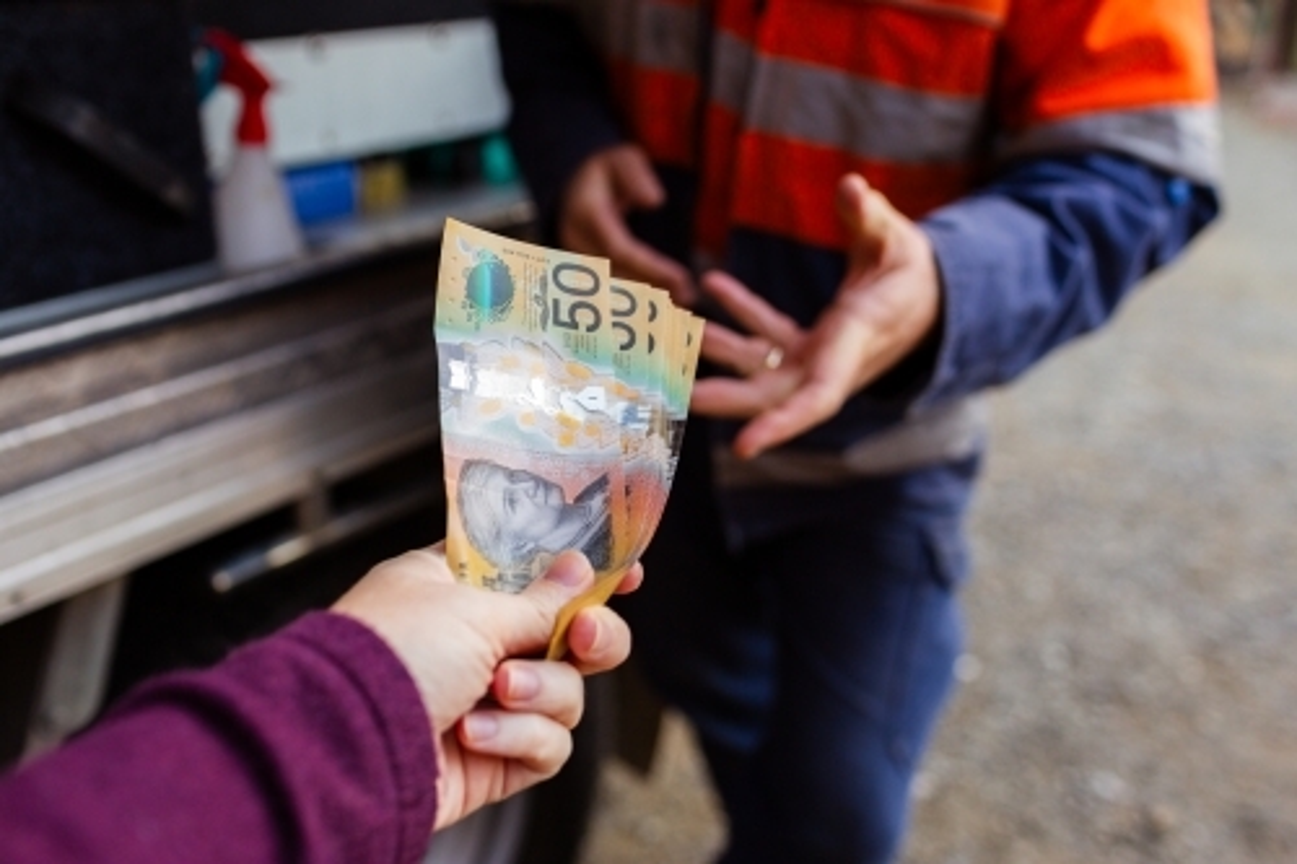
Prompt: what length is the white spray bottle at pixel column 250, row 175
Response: 0.9 ft

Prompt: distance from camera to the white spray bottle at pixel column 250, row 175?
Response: 6.9 ft

